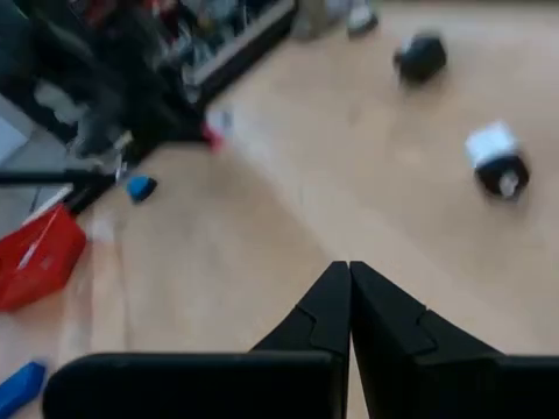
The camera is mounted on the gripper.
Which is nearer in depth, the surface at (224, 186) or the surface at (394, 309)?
surface at (394, 309)
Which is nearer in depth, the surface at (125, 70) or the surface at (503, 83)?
surface at (503, 83)
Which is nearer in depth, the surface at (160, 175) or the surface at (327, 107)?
surface at (327, 107)
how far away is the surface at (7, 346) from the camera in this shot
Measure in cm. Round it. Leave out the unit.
49
